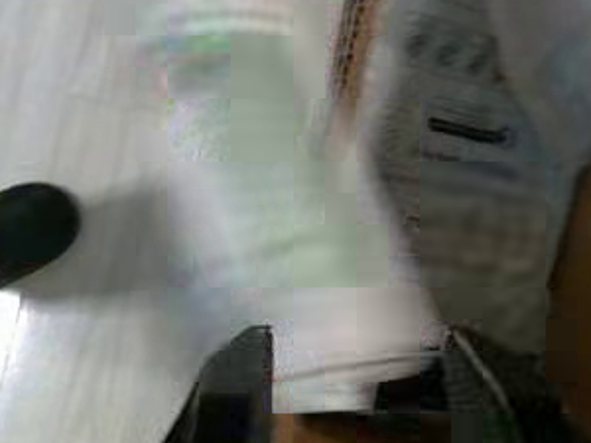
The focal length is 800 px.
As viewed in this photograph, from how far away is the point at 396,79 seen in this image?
493mm

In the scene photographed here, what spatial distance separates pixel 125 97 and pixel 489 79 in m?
0.285

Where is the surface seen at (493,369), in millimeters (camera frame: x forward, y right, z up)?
(95, 24, -18)

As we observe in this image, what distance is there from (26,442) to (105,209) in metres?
0.188

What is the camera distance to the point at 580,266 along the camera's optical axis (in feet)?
1.649

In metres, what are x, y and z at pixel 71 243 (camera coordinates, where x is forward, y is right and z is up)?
(0.616, -0.174, -0.017)

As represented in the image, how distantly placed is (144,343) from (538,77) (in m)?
0.345

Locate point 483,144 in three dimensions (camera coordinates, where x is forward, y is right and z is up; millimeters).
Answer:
(497, 117, 48)

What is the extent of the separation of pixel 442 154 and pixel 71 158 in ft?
0.965

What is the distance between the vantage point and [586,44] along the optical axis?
0.491 m

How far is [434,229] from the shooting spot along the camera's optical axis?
494mm

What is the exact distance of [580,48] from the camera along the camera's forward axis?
49.0 cm

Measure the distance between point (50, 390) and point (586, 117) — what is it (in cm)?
43.2

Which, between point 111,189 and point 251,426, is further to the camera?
point 111,189

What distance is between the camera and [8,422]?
600 millimetres

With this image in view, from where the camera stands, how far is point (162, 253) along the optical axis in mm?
619

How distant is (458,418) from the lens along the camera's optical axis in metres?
0.104

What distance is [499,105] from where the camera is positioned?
0.498 meters

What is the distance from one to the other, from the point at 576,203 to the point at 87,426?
393 millimetres
